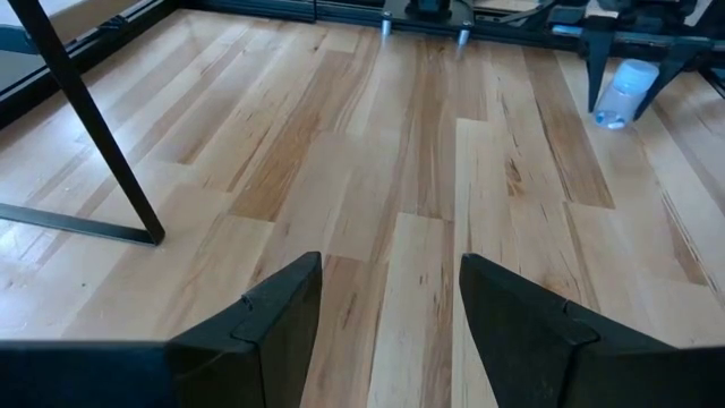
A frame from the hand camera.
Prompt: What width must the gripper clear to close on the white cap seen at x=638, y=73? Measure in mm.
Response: 33 mm wide.

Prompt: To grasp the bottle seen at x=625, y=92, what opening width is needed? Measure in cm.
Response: That'd be about 3.5 cm.

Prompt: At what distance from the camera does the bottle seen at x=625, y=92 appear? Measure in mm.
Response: Somewhere near 354 mm.

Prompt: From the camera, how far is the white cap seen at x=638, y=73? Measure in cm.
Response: I'd estimate 34.5 cm.

